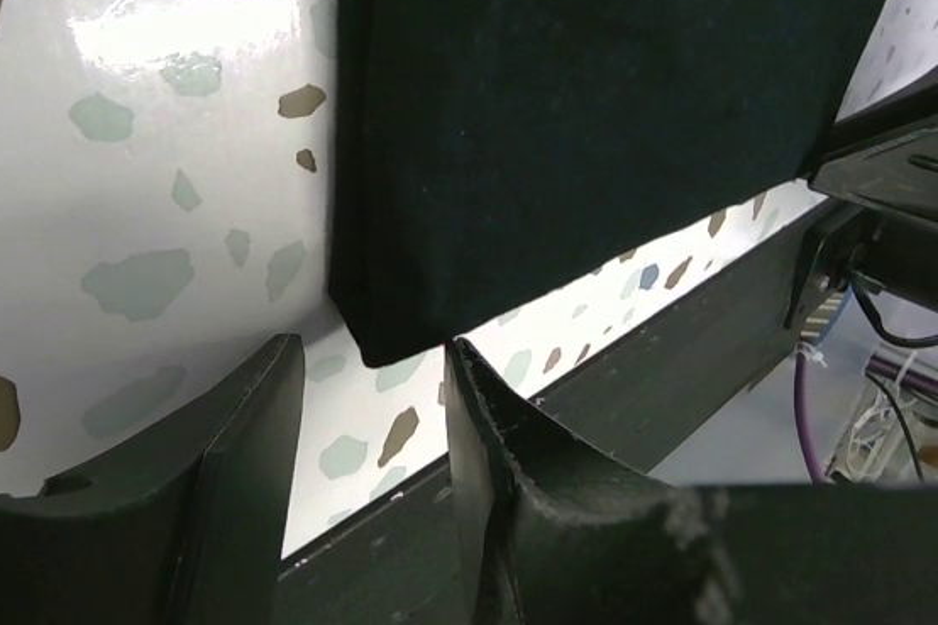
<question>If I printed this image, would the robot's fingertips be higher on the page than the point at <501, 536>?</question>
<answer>Yes.</answer>
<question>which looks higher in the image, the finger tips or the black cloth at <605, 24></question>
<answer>In the image, the black cloth at <605, 24> appears higher than the finger tips.</answer>
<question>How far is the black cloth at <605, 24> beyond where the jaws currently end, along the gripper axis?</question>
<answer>Along where the gripper points, the separation between its tips and the black cloth at <605, 24> is 0.067 metres.</answer>
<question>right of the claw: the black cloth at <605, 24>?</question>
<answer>yes</answer>
